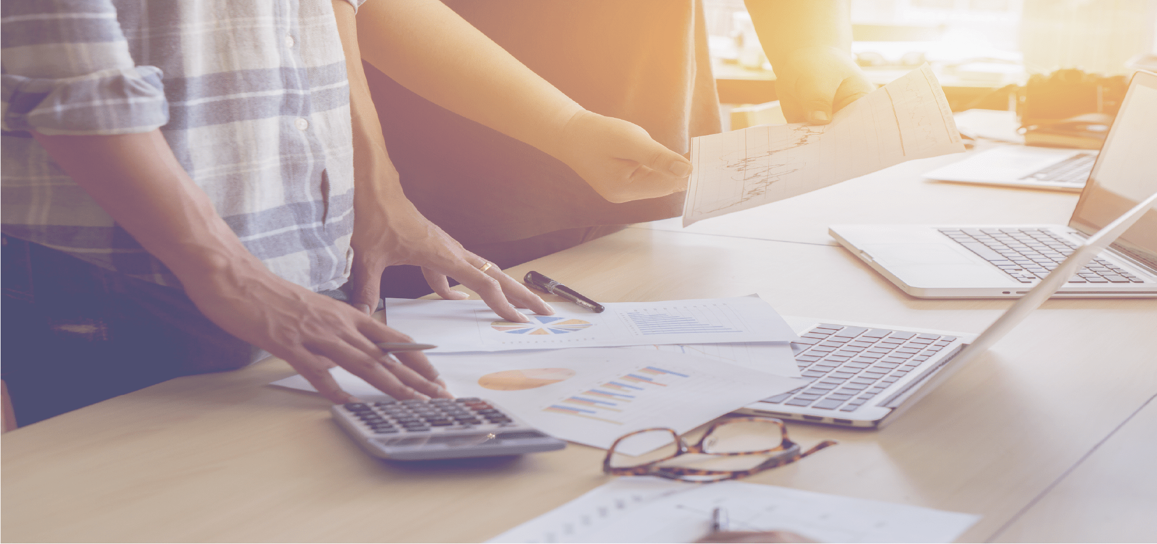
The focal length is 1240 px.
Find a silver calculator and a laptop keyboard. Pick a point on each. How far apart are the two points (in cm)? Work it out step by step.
Silver calculator: at (439, 428), depth ≈ 81.3 cm
Laptop keyboard: at (1032, 253), depth ≈ 126.9 cm
Gap in the image plane ≈ 56.8 cm
Depth gap = 126.9 - 81.3 = 45.6 cm
Straight-line distance = √(gap in the image plane² + depth gap²) = √(56.8² + 45.6²) = 72.8 cm
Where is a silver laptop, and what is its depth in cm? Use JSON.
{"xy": [1022, 168], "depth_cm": 178.7}
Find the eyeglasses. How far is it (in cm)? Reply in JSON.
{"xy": [707, 453], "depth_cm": 81.6}
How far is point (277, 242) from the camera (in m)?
1.04
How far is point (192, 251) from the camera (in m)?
0.89
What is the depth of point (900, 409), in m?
0.87
